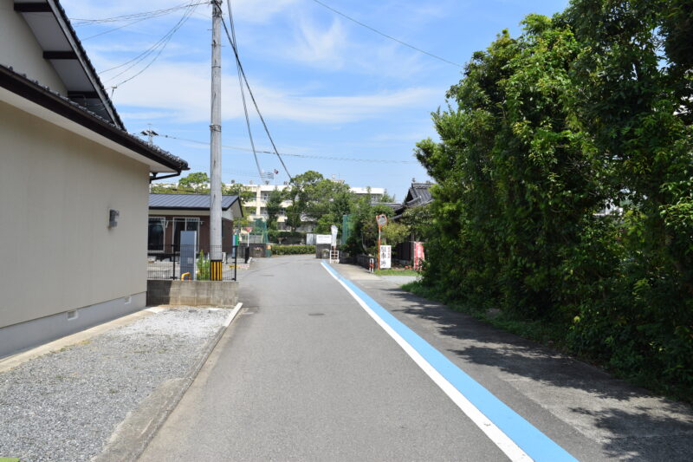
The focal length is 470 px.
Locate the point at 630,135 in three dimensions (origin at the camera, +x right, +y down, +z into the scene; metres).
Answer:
(3.25, -1.09, 5.43)

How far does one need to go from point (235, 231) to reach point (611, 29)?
43688 millimetres

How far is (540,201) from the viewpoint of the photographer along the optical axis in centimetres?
755

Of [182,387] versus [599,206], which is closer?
[182,387]

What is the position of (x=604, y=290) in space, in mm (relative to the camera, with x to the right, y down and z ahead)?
(3634, 843, 6684)

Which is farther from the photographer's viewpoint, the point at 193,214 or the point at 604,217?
the point at 193,214

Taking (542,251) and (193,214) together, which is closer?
(542,251)

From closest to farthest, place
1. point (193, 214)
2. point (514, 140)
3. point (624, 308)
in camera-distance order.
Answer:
point (624, 308), point (514, 140), point (193, 214)

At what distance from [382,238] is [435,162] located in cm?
1483

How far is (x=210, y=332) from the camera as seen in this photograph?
8844 mm

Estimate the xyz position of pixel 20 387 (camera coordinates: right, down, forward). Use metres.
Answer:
(-3.58, 1.72, 5.21)

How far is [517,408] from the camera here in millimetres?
4906

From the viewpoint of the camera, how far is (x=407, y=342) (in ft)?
27.2

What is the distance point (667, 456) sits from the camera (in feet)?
12.3

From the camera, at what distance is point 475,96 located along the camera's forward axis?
1008 centimetres

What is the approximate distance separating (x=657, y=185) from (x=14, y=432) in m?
6.67

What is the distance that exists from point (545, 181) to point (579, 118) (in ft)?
3.47

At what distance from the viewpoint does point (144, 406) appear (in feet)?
15.6

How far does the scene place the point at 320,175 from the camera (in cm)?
6994

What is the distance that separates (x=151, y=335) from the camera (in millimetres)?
8406

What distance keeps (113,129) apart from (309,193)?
60.6 metres

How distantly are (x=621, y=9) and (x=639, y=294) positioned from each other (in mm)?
3560

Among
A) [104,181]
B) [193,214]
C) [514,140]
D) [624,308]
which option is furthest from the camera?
[193,214]
